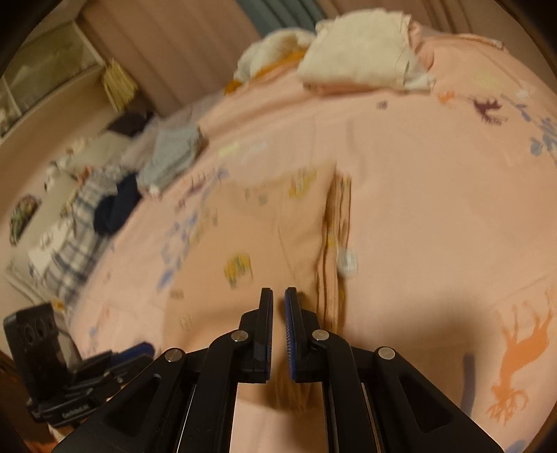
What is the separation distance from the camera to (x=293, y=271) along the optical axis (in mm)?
143

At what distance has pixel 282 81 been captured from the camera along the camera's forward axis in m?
0.469

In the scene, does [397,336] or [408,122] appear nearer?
[397,336]

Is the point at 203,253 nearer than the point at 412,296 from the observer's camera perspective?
No

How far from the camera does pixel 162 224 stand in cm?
42.4

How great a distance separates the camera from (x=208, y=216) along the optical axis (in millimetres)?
230

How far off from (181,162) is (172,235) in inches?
13.78

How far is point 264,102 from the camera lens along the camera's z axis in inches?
19.20

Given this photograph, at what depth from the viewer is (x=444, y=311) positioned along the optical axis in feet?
0.317

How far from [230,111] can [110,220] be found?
602 mm

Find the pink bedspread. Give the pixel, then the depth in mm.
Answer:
(435,195), 147 mm

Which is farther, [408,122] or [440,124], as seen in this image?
[408,122]

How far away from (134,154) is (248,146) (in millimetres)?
734

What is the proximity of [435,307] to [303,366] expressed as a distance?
96 mm

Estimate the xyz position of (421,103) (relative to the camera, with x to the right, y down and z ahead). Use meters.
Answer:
(0.227, -0.212, 0.230)

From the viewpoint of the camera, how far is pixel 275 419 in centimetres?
10.1

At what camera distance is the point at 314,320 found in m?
0.092

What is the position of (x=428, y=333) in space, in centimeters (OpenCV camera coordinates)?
(9.0, 5.7, 9.5)
